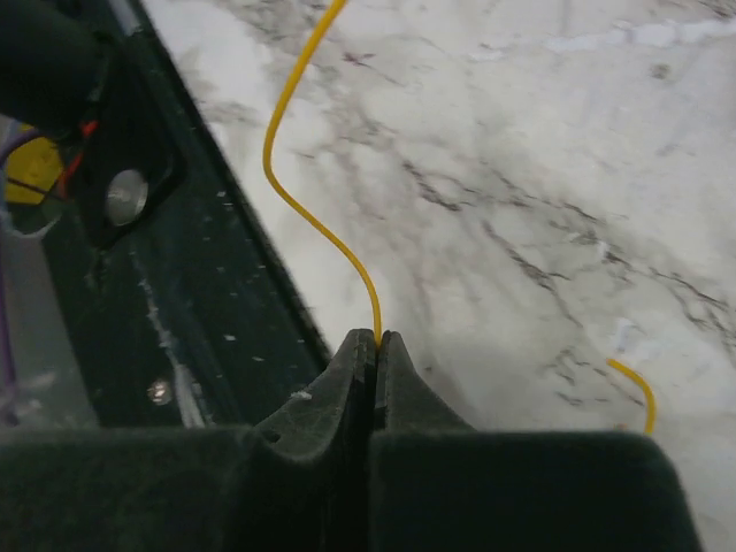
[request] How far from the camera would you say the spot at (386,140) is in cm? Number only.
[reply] 19.5
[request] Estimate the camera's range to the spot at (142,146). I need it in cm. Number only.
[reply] 26.0
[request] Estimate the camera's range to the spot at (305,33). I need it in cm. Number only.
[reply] 22.5
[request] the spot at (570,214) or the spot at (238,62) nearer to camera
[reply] spot at (570,214)
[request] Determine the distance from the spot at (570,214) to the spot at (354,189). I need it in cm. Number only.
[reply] 8.4
